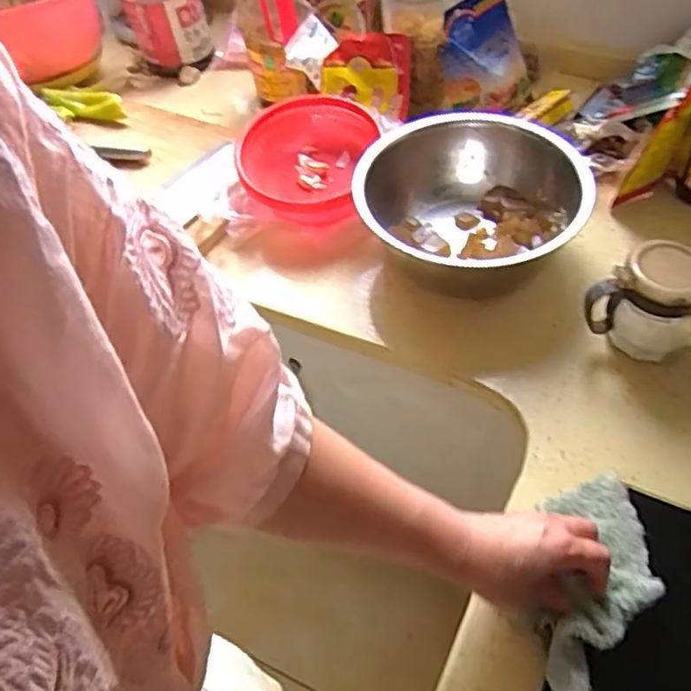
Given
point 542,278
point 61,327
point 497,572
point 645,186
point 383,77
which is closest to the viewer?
point 61,327

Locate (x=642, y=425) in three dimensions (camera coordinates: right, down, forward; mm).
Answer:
(268, 71, 567)

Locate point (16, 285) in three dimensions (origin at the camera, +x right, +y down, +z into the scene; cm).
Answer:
(-9.9, -1.9, 21.1)

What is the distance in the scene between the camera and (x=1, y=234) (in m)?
0.203

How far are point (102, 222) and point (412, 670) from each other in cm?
110.1

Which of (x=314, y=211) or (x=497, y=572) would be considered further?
(x=314, y=211)

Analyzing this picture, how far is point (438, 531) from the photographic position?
0.422 m

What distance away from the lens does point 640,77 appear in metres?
0.812

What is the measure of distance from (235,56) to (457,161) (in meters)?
0.454

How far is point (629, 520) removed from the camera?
1.683 ft

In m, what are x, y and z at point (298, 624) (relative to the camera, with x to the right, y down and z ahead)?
(-0.081, 0.508, 1.239)

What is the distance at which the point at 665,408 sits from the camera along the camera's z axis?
576mm

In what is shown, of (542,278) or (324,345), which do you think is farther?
(324,345)

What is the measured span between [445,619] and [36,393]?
1107mm

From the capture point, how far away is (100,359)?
0.237 meters

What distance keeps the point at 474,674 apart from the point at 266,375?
0.290 metres

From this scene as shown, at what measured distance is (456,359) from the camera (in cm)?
67.3

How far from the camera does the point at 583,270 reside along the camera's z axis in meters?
0.685

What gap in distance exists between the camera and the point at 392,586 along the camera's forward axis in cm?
124.3

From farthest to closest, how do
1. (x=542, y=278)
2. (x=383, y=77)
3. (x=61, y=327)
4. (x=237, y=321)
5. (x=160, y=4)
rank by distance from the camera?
(x=160, y=4), (x=383, y=77), (x=542, y=278), (x=237, y=321), (x=61, y=327)

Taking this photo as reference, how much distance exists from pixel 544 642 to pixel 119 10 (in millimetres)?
1047

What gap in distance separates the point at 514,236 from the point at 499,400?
0.200m

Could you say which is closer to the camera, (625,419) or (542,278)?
(625,419)
